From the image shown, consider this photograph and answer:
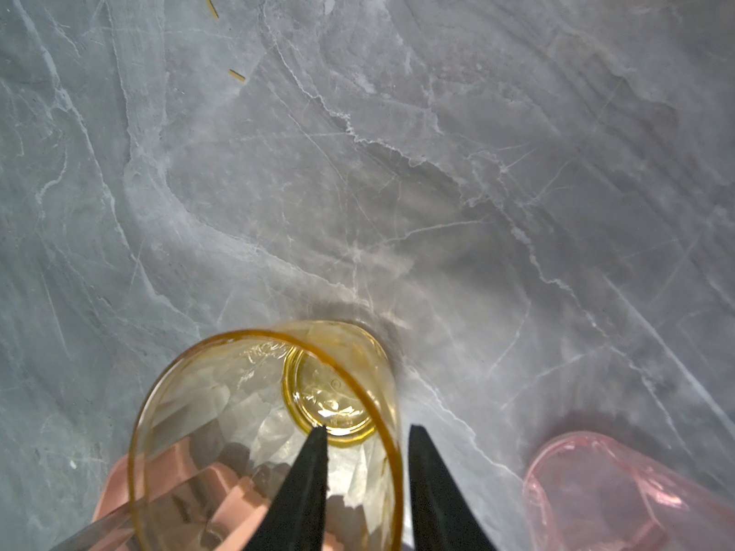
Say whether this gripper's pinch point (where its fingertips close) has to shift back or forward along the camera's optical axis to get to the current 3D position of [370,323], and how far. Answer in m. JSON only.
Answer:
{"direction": "forward", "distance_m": 0.079}

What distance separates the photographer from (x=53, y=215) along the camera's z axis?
0.693ft

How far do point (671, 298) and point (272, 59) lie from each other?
24.7cm

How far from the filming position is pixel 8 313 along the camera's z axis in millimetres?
217

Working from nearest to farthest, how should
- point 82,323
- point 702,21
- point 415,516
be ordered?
point 415,516, point 702,21, point 82,323

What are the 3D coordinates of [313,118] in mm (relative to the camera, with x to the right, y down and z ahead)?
(-32, -87, 180)

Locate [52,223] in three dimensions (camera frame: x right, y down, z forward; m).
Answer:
(-0.219, -0.034, 0.211)

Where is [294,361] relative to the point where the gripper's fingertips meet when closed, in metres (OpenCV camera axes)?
(-0.039, -0.002, 0.082)

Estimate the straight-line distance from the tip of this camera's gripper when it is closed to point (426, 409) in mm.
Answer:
84

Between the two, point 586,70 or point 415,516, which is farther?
point 586,70

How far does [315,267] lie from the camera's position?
0.591ft

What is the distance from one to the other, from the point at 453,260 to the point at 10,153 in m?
0.315

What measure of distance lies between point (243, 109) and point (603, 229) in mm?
211

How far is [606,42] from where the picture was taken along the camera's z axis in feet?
0.506

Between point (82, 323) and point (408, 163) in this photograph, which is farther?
point (82, 323)

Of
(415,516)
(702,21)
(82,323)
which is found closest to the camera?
(415,516)

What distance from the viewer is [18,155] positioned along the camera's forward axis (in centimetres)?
21.6

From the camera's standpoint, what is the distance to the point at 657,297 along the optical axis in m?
0.152

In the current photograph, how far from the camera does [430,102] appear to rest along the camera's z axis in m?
0.169

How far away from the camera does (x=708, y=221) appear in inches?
5.82

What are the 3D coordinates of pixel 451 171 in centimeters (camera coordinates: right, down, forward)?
(4.6, -5.3, 16.7)

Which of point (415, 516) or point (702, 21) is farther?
point (702, 21)

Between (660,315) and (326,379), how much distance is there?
0.562 feet

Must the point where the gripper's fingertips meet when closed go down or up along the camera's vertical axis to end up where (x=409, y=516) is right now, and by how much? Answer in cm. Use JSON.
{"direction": "down", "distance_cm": 7.2}

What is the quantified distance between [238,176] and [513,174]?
0.520 feet

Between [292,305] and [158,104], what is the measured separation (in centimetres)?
15.3

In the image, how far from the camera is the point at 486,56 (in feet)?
0.537
